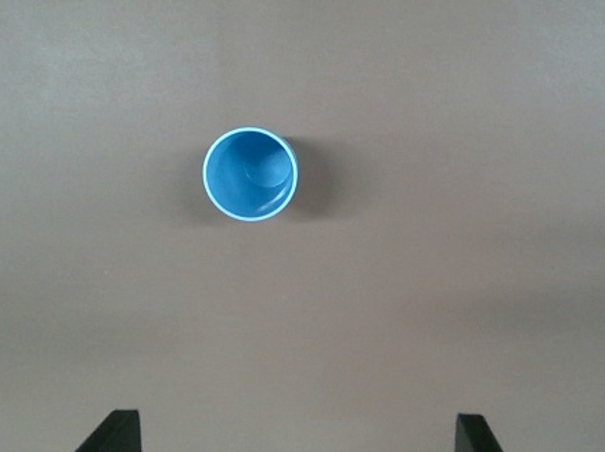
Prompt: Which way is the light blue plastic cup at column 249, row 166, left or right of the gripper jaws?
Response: It's left for the light blue plastic cup at column 249, row 166.

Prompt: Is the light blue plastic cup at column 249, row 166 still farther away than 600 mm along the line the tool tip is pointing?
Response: No

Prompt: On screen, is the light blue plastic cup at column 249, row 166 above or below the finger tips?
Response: In the image, the light blue plastic cup at column 249, row 166 is above the finger tips.

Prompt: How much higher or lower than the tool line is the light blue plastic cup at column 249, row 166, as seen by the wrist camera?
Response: Offset is 80 mm up.

